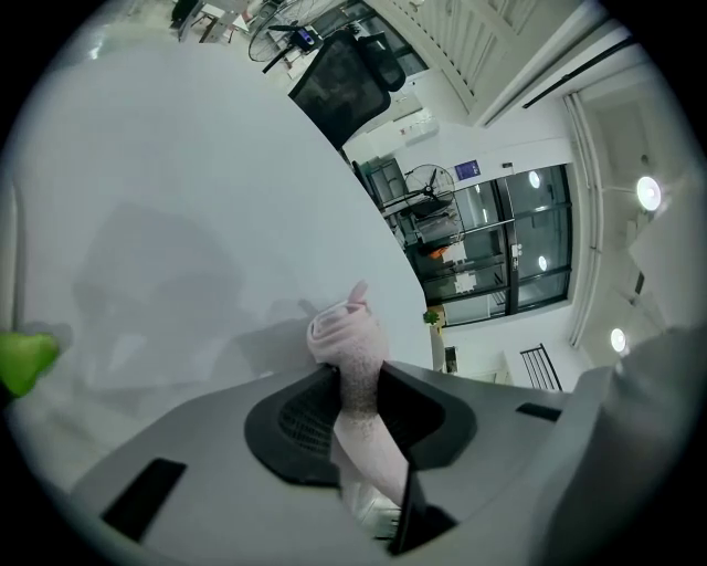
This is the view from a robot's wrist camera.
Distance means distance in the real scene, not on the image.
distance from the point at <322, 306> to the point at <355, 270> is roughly 0.11 m
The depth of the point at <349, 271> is 0.25 m.
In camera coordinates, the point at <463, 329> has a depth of 3.82 m.
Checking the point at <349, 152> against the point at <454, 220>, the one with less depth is the point at <349, 152>.
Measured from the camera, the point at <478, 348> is 3.81 m away.
